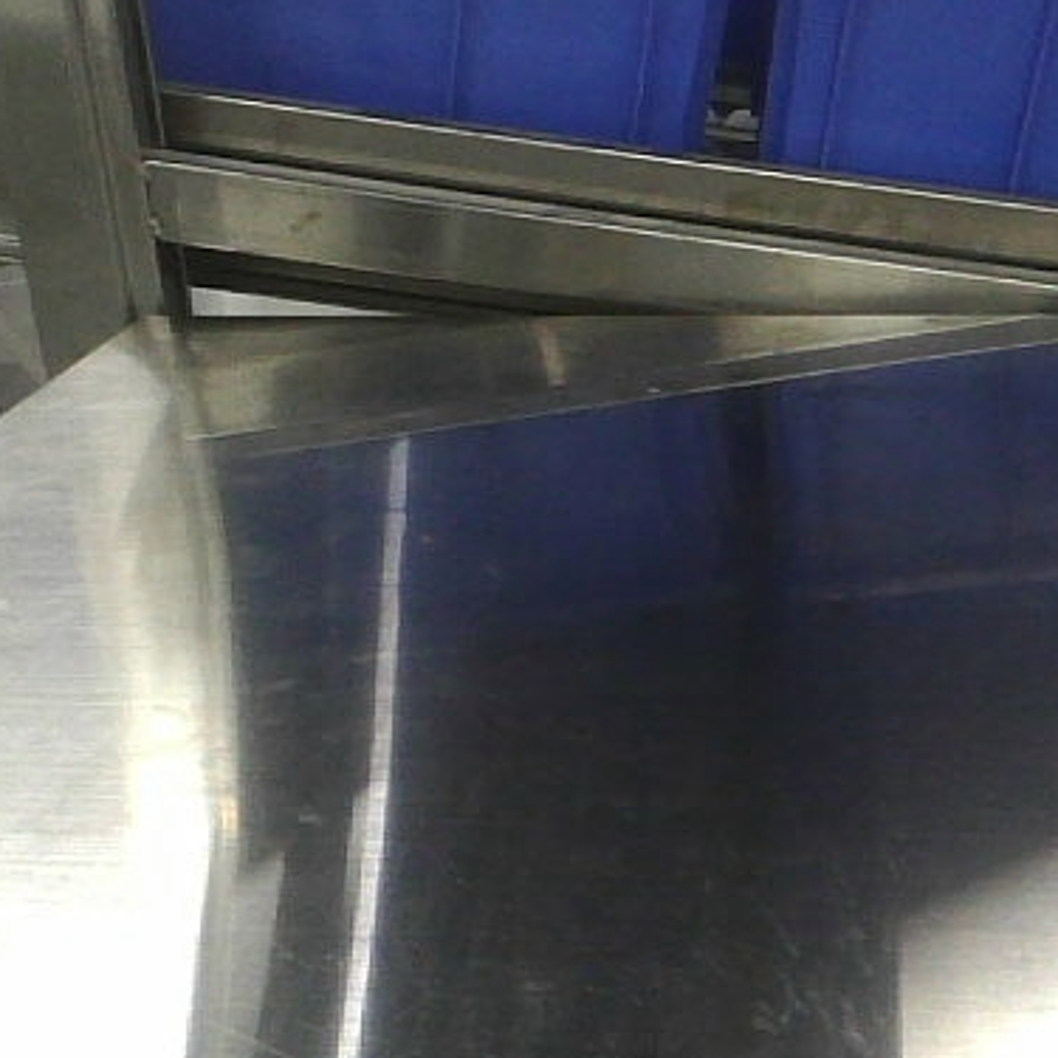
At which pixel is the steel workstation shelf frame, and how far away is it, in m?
(86, 170), 0.674 m
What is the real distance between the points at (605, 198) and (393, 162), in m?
0.110
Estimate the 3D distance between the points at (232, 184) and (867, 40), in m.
0.328
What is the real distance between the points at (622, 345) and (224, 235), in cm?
20.4
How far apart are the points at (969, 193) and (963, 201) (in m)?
0.012
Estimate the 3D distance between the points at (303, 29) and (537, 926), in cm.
60.4
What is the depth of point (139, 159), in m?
0.678
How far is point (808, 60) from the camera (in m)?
0.719
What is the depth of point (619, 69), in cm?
74.7
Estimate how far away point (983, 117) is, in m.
0.726
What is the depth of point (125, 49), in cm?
67.0
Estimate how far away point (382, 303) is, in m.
0.765
